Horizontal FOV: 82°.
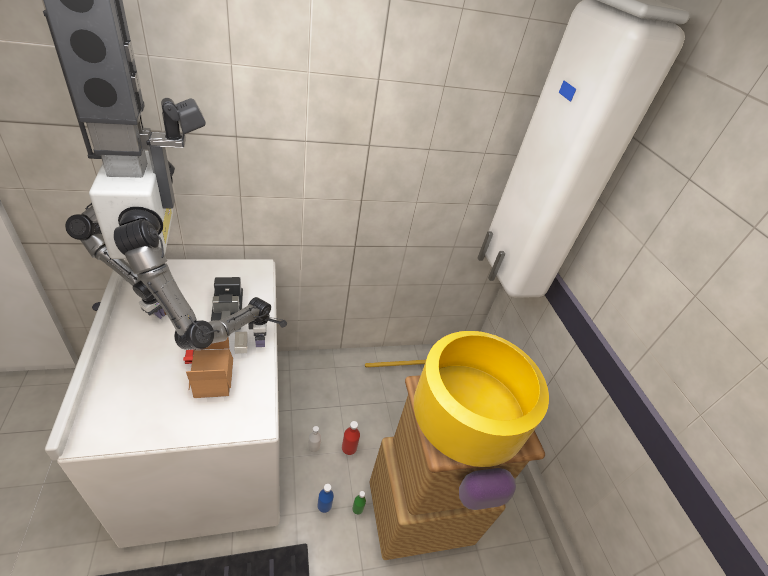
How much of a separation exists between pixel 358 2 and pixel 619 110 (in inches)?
41.68

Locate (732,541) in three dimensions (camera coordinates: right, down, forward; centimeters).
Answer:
(116.0, 84.4, 146.2)

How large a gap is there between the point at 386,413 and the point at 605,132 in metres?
1.937

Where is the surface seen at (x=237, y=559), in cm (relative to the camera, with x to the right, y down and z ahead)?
(-67.7, 125.4, 202.8)

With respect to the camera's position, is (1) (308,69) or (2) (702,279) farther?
(1) (308,69)

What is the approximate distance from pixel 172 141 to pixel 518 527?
2.445m

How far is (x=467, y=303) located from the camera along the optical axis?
3.005 metres

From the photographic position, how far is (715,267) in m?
1.507

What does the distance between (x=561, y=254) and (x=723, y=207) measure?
0.679 m

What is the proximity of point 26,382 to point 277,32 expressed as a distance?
2400 millimetres

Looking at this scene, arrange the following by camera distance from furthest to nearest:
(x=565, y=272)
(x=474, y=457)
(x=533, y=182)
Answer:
1. (x=565, y=272)
2. (x=533, y=182)
3. (x=474, y=457)

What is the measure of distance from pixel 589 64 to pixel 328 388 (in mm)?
2201

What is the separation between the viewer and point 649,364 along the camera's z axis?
70.01 inches

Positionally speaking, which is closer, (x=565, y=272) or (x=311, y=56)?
(x=311, y=56)

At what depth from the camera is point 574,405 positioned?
2.227 m

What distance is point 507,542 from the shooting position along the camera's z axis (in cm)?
229.6

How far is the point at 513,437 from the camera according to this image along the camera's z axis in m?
1.400

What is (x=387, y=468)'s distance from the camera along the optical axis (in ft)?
6.581

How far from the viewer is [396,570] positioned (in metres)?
2.121

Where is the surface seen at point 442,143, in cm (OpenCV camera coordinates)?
(28.6, -70.7, 214.8)

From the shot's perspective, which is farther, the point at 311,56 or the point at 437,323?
the point at 437,323

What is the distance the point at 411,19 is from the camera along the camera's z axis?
5.747ft

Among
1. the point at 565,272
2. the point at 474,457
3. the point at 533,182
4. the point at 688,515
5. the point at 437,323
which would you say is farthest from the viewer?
the point at 437,323
